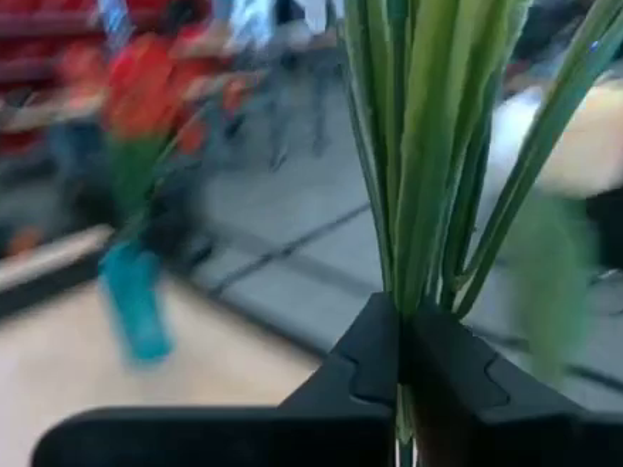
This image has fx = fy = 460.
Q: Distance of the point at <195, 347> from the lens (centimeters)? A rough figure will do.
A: 57 cm.
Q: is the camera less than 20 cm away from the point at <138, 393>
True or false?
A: False.
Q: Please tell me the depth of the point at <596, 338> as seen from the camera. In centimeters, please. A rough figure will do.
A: 168 cm.
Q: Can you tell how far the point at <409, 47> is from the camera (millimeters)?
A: 91 mm.
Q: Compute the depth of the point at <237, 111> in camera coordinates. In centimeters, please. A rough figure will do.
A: 436 cm.
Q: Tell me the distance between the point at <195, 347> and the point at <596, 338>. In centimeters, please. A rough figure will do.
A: 169 cm.
